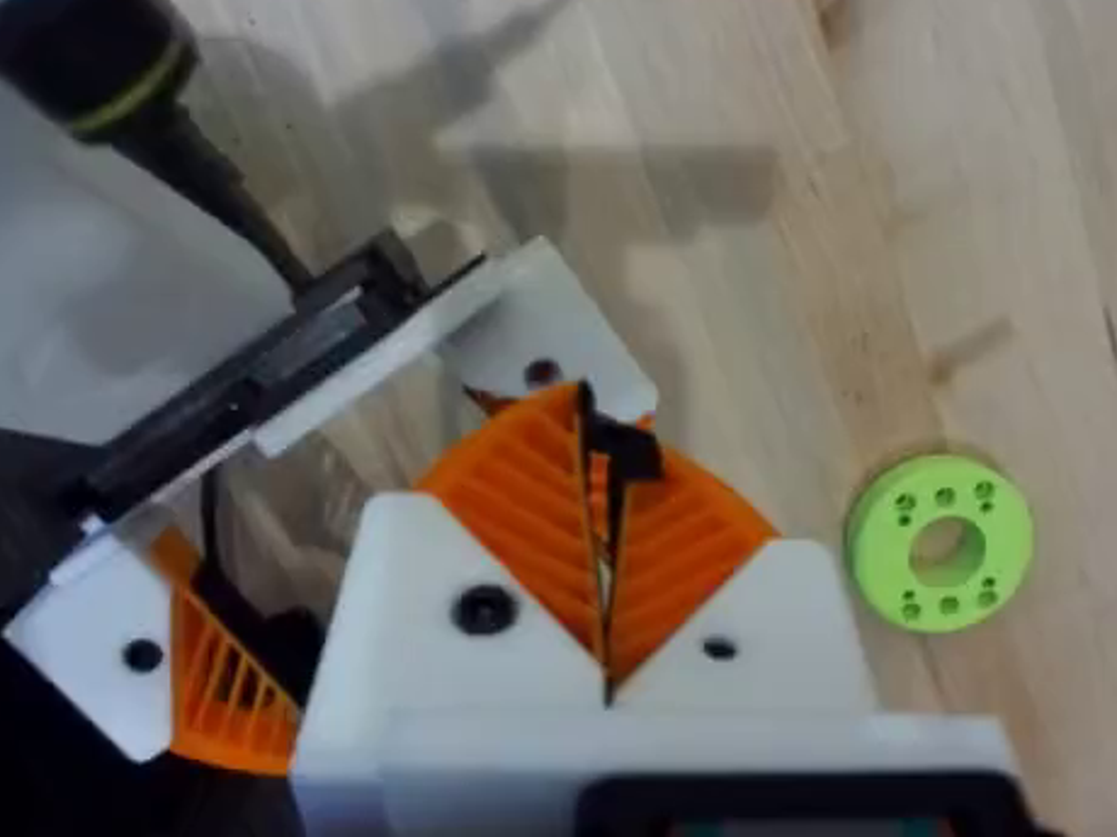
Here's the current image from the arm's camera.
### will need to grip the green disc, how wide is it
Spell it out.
Nine centimetres

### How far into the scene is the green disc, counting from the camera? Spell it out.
Forty-three centimetres

